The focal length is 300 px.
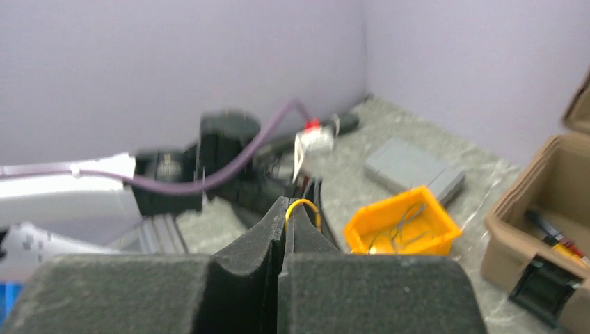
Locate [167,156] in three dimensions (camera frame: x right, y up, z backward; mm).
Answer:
(-167, 11, -378)

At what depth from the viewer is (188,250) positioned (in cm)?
70.3

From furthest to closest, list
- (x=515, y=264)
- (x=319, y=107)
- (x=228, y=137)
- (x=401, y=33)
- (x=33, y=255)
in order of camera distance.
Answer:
(x=319, y=107), (x=401, y=33), (x=515, y=264), (x=33, y=255), (x=228, y=137)

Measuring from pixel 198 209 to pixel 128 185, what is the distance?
83 mm

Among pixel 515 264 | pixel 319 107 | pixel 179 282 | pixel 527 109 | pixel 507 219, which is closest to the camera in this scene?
pixel 179 282

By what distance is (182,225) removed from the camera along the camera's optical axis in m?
0.762

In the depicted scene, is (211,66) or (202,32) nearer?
(202,32)

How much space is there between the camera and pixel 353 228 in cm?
60.1

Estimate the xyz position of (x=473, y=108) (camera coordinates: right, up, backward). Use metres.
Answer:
(0.404, 0.132, -0.700)

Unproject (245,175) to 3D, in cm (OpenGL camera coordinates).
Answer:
(-7.0, -1.3, -38.3)

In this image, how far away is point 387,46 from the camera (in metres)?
0.832

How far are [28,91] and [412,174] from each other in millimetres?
752

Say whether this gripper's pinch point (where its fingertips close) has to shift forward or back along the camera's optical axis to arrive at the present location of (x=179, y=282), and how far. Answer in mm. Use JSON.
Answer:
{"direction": "back", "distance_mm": 118}

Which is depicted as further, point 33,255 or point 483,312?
point 483,312

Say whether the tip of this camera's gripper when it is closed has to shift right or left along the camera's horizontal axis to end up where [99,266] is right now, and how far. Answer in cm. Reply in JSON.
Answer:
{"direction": "left", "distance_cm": 1.6}

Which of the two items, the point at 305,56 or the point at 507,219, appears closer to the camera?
the point at 507,219

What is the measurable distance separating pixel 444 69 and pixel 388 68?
18.8cm

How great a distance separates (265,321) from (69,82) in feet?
2.208

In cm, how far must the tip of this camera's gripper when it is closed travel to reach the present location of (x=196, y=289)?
11.8

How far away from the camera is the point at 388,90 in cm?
91.9

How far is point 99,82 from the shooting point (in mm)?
579

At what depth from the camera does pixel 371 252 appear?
0.599m

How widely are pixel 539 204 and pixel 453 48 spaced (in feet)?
1.203

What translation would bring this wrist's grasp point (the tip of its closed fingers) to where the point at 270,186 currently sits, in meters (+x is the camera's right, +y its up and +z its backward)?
(-0.033, -0.007, -0.235)

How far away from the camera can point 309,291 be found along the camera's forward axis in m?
0.031

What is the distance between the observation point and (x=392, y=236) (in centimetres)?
61.6

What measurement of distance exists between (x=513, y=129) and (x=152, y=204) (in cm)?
70.3
